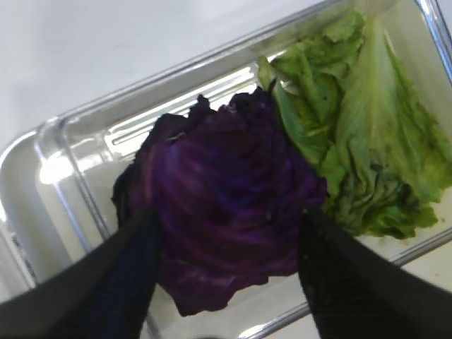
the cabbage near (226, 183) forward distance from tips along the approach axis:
4.7 cm.
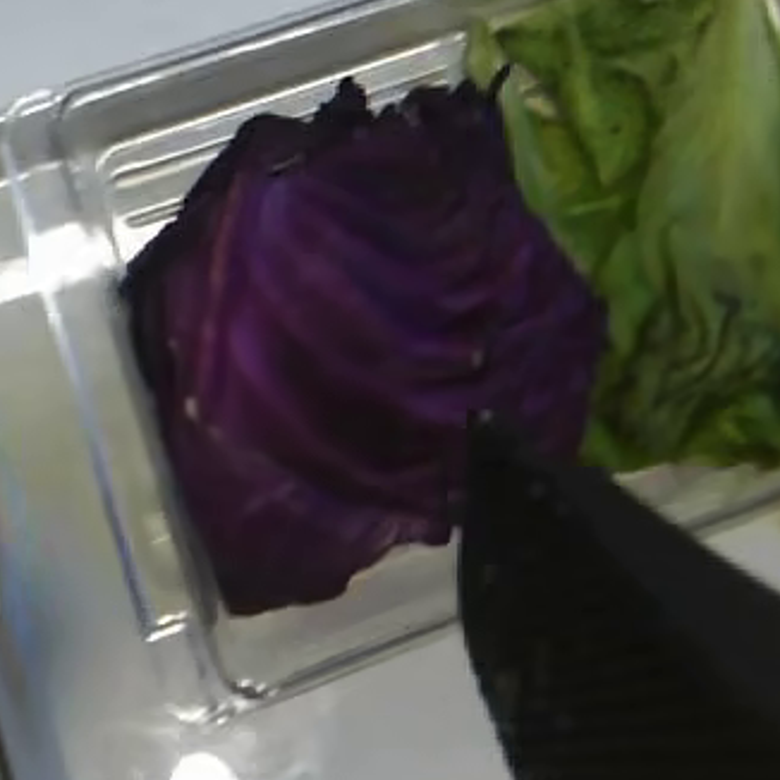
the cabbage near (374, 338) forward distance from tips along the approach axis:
12.3 cm.
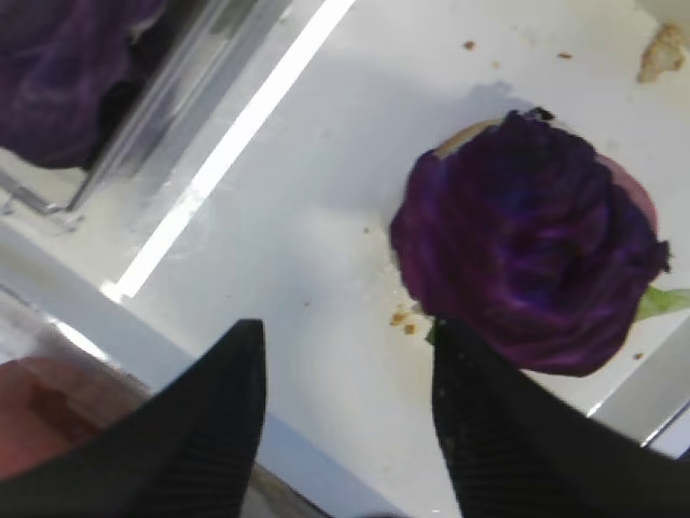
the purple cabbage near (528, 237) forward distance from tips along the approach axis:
5.9 cm.
